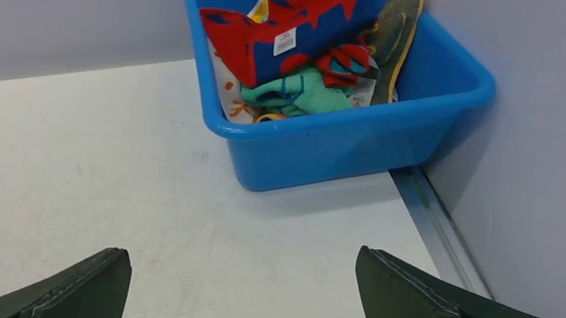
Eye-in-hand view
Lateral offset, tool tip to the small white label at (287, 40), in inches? right by 2.3 inches
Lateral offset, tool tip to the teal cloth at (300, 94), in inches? right by 2.9 inches
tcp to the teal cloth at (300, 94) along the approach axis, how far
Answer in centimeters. 32.8 centimeters
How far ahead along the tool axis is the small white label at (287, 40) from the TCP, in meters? 0.392 meters
